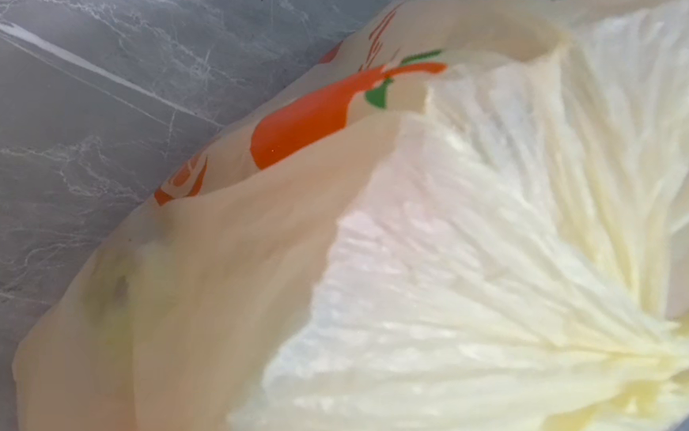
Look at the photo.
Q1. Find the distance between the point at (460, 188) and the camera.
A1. Approx. 3.2 inches

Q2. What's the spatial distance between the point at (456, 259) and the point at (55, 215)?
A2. Approx. 7.7 inches

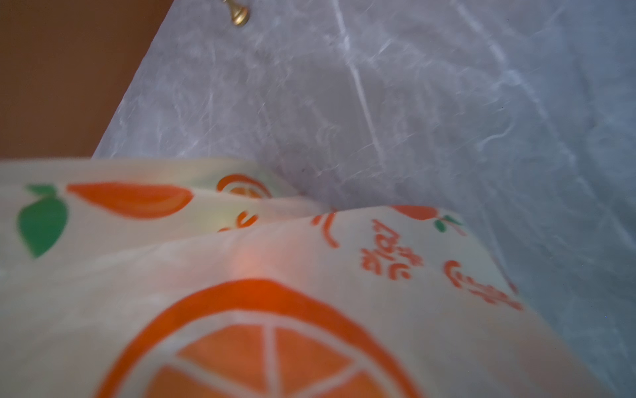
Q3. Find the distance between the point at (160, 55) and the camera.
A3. Approx. 16.1 inches

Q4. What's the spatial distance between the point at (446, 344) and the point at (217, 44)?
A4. Approx. 17.2 inches

